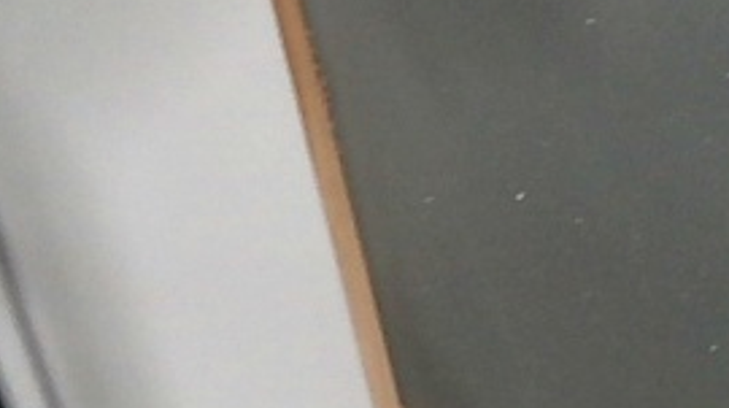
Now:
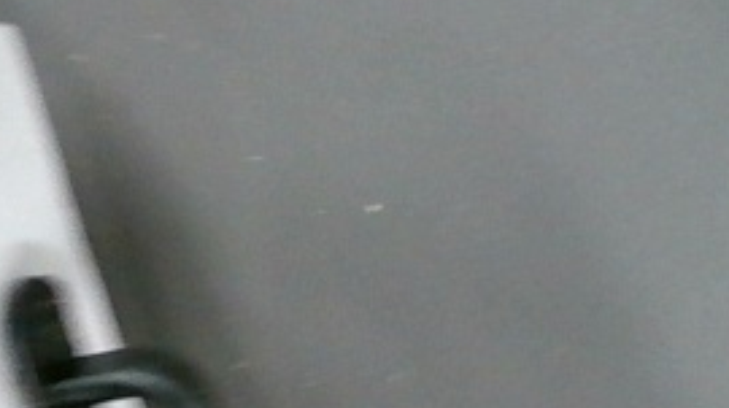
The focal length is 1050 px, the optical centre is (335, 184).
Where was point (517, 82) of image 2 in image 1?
out of view
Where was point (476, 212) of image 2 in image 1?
out of view
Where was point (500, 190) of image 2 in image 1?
out of view
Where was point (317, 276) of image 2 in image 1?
out of view
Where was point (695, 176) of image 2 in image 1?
out of view
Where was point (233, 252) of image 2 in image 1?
out of view
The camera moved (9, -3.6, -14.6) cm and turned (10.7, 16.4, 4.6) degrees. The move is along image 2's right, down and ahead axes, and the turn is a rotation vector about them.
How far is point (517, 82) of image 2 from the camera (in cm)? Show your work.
Same point in image 1: out of view, so can't triangulate
Depth by eye ≈ 34.7 cm
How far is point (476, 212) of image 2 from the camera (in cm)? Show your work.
Same point in image 1: out of view, so can't triangulate
Depth by eye ≈ 36.0 cm
